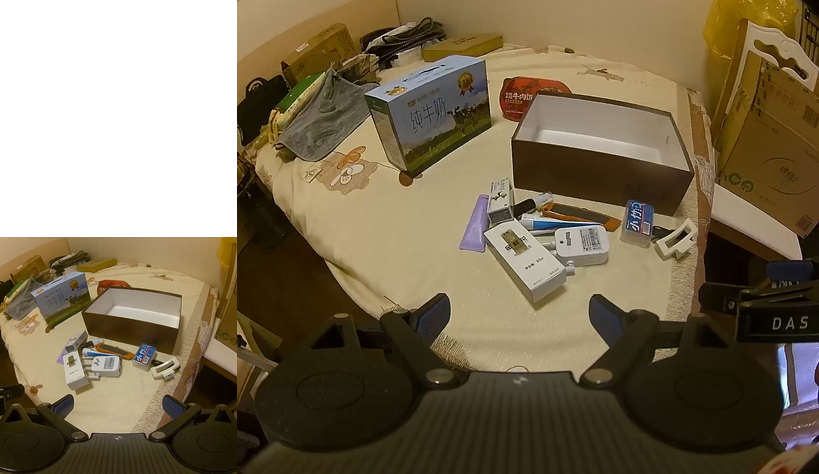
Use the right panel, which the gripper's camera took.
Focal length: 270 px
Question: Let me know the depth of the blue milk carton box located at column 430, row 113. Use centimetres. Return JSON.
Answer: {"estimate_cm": 53.9}

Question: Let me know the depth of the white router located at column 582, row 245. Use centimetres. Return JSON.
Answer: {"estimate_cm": 43.1}

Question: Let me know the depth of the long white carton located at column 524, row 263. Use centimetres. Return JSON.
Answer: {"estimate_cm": 38.9}

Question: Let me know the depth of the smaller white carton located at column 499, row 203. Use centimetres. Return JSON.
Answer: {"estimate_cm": 45.7}

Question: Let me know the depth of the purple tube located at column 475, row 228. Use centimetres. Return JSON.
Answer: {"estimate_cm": 48.5}

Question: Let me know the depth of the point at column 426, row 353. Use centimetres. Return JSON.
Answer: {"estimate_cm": 6.9}

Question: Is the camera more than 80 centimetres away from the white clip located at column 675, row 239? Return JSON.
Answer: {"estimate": false}

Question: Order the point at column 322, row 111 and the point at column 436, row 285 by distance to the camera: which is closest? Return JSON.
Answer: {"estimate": "point at column 436, row 285"}

